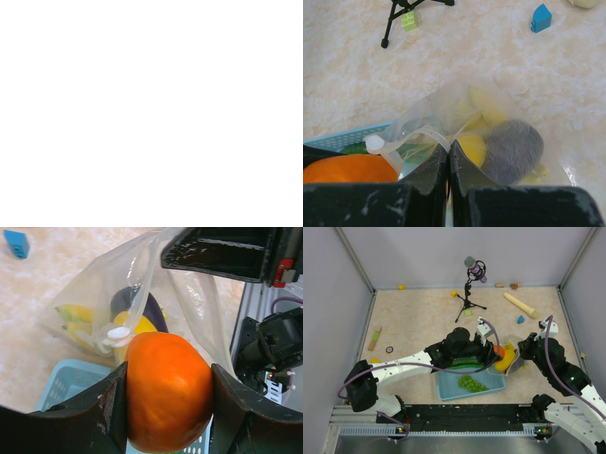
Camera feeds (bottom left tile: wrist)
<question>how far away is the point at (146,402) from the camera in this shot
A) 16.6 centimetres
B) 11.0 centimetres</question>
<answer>B</answer>
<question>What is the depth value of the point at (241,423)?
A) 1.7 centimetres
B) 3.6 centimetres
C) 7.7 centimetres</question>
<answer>C</answer>
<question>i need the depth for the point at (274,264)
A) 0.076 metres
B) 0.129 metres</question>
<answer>B</answer>
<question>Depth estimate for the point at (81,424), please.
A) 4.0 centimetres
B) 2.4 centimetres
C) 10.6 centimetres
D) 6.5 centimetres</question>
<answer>D</answer>
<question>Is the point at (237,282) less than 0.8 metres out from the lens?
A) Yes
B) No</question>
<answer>A</answer>
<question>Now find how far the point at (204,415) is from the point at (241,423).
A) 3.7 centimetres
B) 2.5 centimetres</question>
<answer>A</answer>
